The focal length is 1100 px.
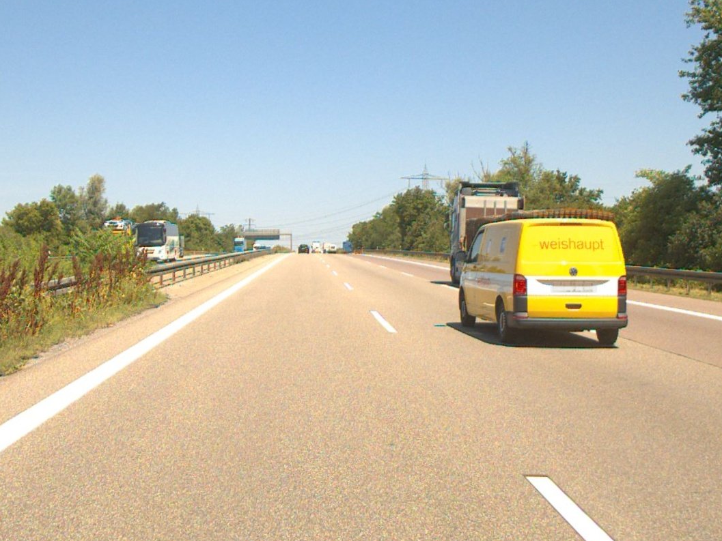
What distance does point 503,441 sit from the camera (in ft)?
28.6

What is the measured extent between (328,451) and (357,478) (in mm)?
960

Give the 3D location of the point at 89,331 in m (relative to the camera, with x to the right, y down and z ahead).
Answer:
(-4.73, 1.00, 18.99)

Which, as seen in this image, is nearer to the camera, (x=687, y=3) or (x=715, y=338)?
(x=715, y=338)

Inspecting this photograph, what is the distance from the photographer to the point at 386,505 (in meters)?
6.47

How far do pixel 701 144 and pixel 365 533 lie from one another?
150 feet

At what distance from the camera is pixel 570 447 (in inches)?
334

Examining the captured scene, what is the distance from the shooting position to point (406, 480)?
23.3 feet

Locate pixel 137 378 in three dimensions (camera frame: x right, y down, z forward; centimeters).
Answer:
(-249, 115, 1224)

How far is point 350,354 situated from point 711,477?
8.06m

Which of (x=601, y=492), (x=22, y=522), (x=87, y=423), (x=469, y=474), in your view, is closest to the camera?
(x=22, y=522)

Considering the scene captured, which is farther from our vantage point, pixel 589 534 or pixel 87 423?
pixel 87 423

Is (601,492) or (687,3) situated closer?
(601,492)

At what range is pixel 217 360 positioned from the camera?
14266 mm

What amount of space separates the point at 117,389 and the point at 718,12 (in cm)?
3786

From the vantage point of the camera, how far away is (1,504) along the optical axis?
6338 millimetres

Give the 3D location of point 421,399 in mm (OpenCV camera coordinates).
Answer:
(585, 1203, 10875)

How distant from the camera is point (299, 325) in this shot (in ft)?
66.1

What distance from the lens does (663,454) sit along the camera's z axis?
8400 millimetres

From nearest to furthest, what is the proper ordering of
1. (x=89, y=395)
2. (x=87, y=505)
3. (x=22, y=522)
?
(x=22, y=522)
(x=87, y=505)
(x=89, y=395)

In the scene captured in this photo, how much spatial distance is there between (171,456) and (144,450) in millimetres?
305

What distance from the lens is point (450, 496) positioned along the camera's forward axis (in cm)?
673

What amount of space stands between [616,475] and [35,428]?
452 cm
